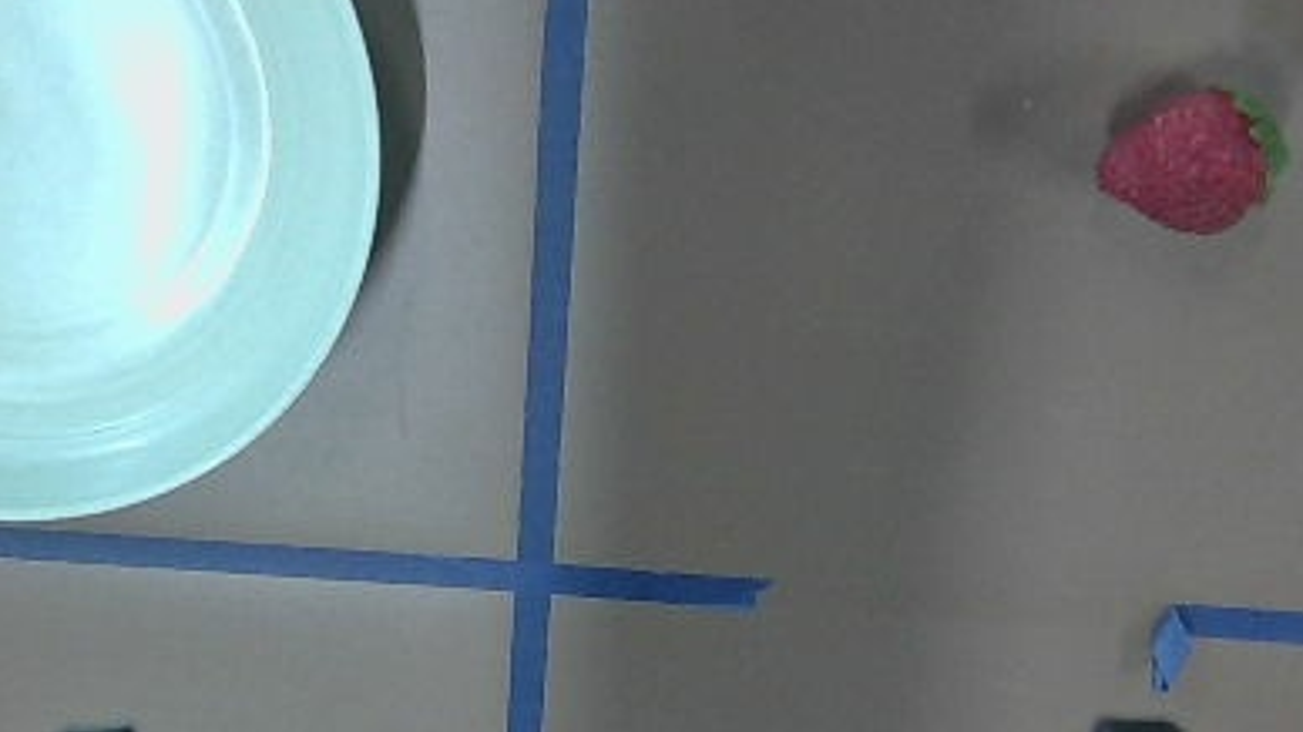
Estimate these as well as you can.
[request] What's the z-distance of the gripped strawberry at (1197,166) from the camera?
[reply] The camera is separated from the gripped strawberry at (1197,166) by 33.5 centimeters.
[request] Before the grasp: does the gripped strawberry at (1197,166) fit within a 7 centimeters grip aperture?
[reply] yes
